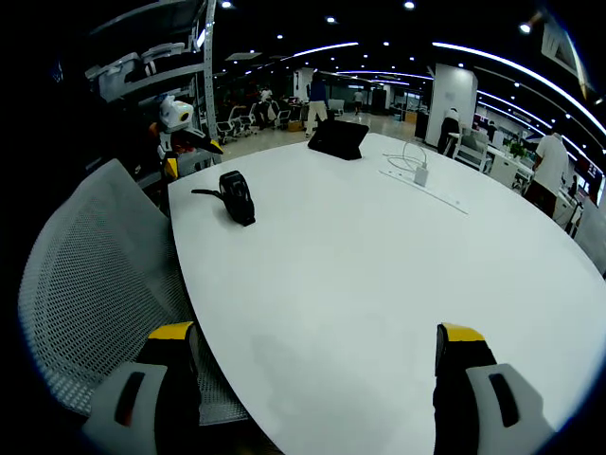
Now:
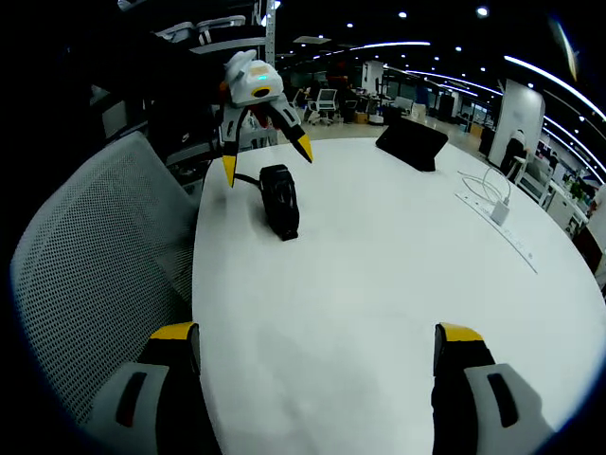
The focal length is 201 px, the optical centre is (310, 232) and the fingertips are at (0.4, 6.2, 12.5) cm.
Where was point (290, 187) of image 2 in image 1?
[244, 184]
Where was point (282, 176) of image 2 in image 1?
[237, 178]
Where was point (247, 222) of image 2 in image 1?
[214, 221]
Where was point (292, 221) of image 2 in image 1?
[249, 210]
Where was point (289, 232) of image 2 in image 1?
[248, 219]
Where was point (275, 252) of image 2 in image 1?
[241, 236]
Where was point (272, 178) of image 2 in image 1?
[229, 181]
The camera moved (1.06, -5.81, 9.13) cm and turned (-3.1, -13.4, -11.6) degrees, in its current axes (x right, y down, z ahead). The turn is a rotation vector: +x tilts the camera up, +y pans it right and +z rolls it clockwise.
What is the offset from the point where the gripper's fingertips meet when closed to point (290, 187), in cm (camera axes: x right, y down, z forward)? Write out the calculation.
Same point in image 1: (244, 184)
Lens distortion: too large to triangulate
Depth ≈ 27.0 cm
Right of the camera ≈ -2.8 cm
Down from the camera ≈ -6.2 cm
Offset = (right, down, depth) − fingertips = (-2.8, -6.2, 27.0) − (0.4, 6.2, 12.5) = (-3.2, -12.4, 14.5) cm
Would closing now pinch that exact spot? no
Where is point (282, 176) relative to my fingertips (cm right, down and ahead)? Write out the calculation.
Same point in image 1: (237, 178)
Lens distortion: too large to triangulate
Depth ≈ 26.7 cm
Right of the camera ≈ -3.8 cm
Down from the camera ≈ -7.7 cm
Offset = (right, down, depth) − fingertips = (-3.8, -7.7, 26.7) − (0.4, 6.2, 12.5) = (-4.2, -13.9, 14.2) cm
Would closing now pinch that exact spot? no
